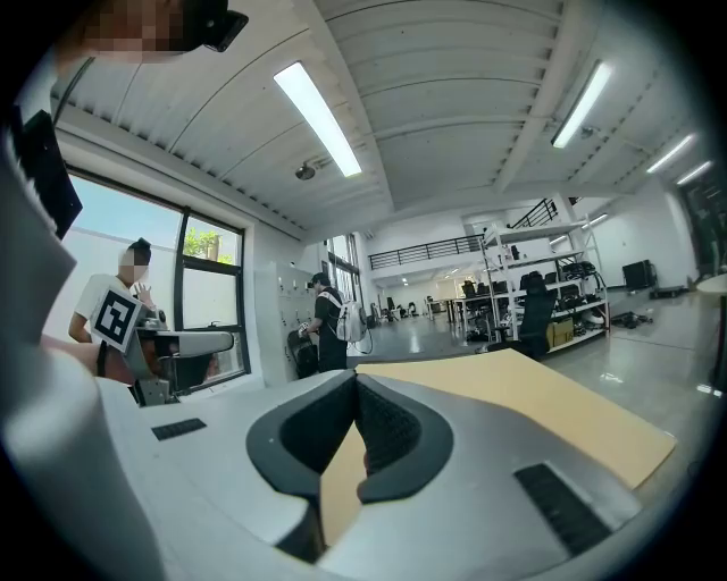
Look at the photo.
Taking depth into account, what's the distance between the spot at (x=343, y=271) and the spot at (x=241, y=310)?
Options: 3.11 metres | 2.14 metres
3.11 metres
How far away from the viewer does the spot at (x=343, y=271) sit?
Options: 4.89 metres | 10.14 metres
4.89 metres
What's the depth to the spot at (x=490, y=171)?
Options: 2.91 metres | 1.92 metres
1.92 metres
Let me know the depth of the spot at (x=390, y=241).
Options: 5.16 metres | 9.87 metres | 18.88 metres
5.16 metres
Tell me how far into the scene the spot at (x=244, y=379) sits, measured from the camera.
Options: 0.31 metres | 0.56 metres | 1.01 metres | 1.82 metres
1.82 metres
